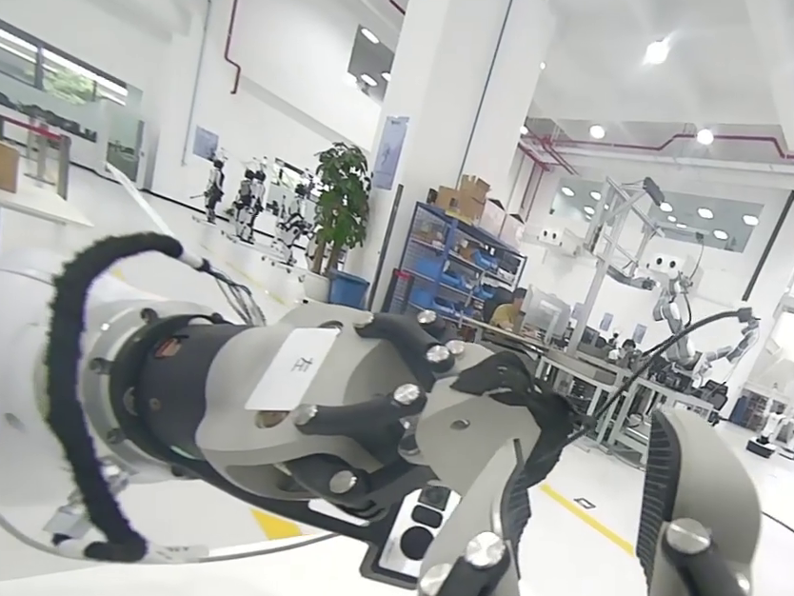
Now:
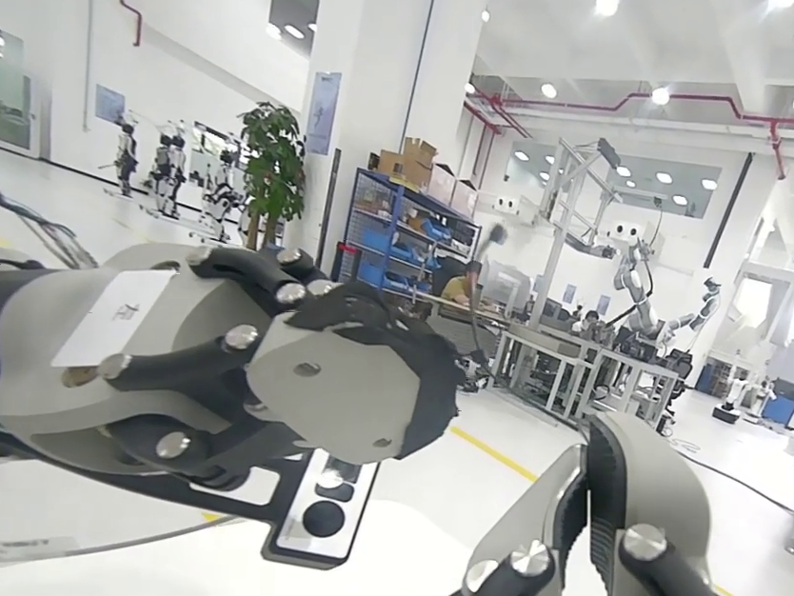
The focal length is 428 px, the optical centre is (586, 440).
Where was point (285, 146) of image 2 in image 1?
[354, 181]
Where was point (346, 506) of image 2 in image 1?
[435, 532]
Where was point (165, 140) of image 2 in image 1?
[249, 174]
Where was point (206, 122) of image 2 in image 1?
[285, 158]
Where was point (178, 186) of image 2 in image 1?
[256, 214]
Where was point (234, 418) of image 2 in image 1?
[386, 460]
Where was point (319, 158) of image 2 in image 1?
[383, 192]
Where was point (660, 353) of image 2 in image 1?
[695, 384]
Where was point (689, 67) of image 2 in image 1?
[735, 109]
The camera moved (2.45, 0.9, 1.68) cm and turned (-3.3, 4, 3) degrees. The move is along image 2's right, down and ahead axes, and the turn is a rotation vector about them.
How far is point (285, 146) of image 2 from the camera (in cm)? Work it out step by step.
In image 1: (354, 181)
Lens distortion: small
Without the rotation = (354, 181) rotated by (3.3, -4, -3) degrees = (289, 148)
Parallax in x = 289 - 285 = 4 px, too small to triangulate
Depth by eye ~ 421.4 cm
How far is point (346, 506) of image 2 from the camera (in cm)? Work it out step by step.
In image 1: (435, 532)
Lens distortion: small
Without the rotation = (435, 532) rotated by (3.3, -4, -3) degrees = (407, 517)
Parallax in x = 407 - 346 = 61 px
Pixels from centre = 407 - 586 = -179 px
Depth = (focal length * move right - pixels from centre * move ahead) / parallax = (428 * 2.45 - (-179) * 1.68) / 61 = (1048.6 - (-300.72)) / 61 = 1349.32 / 61 = 22.1 cm
